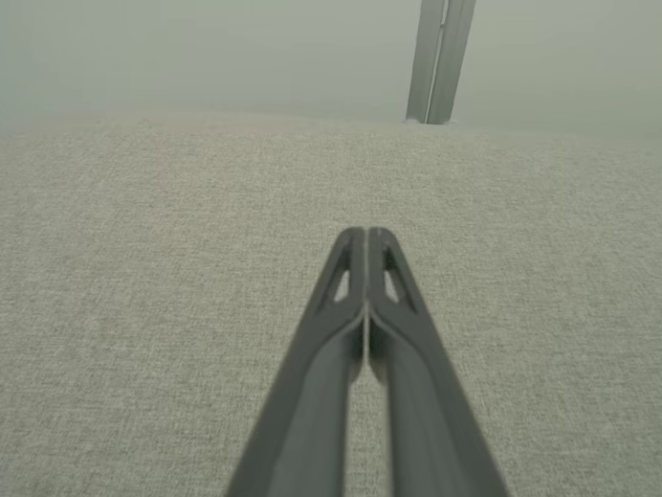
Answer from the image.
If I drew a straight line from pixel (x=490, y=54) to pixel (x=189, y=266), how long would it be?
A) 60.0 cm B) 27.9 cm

A)

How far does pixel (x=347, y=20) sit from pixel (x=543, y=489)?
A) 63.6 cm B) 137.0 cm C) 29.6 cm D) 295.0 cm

A)

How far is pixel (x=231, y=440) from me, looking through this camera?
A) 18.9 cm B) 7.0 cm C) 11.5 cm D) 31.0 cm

A)

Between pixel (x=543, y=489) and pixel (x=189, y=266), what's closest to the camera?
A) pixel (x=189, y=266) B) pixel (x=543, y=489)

B)

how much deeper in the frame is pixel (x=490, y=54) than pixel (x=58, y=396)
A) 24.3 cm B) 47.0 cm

B)

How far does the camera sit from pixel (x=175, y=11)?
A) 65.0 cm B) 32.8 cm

A)

